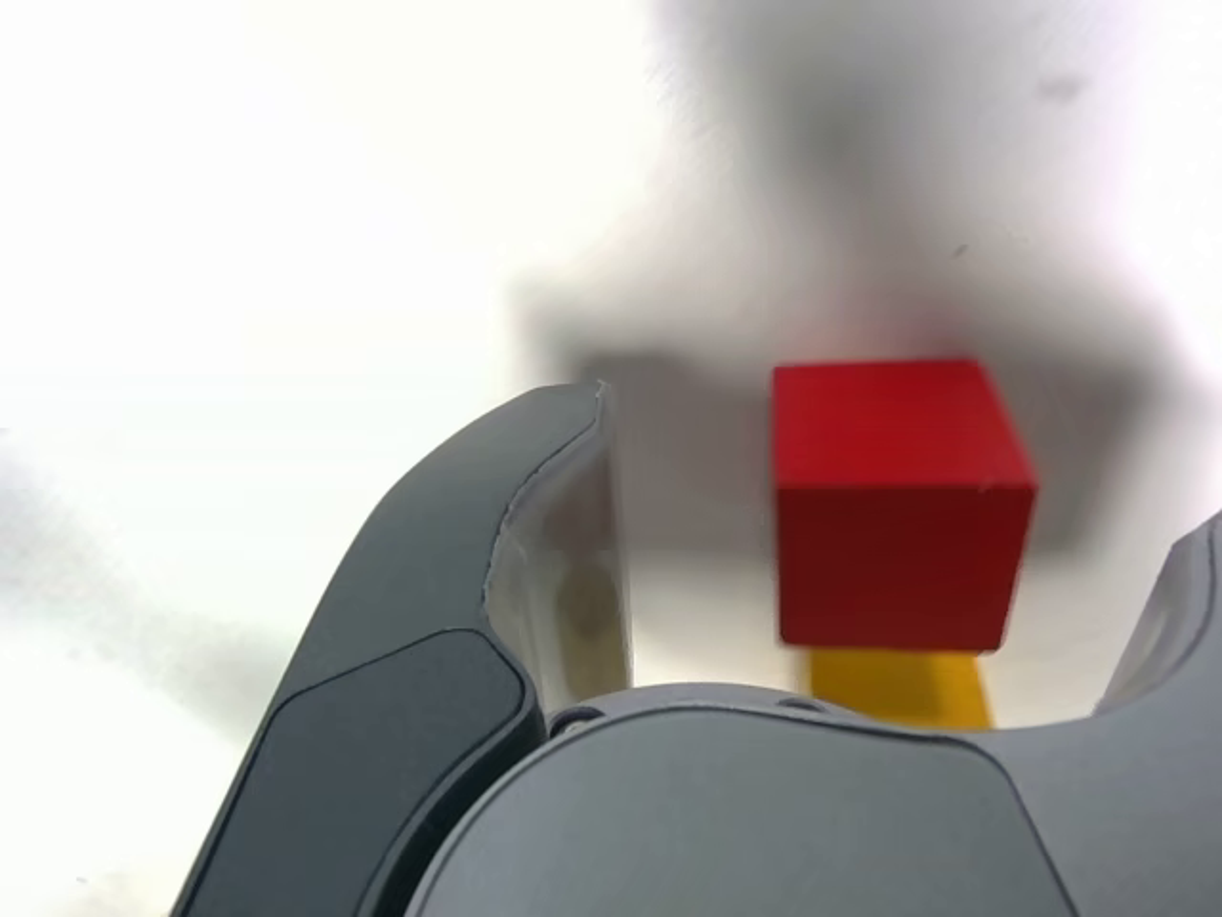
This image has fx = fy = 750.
[request] For a narrow frame that holds only half the photo, left or right, which half should go in so the red cube near (898, 503) is included?
1) right
2) left
[reply] 1
[request] Starting at the camera, which would the arm touch after the shorter straight move, the red cube near (898, 503) or the yellow cube near (898, 684)?
1) the yellow cube
2) the red cube
[reply] 2
[request] If the camera focused exactly on the yellow cube near (898, 684), would the red cube near (898, 503) be blurred because it lies in front of the focus or behind the focus?
1) behind the focus
2) in front of the focus
[reply] 2
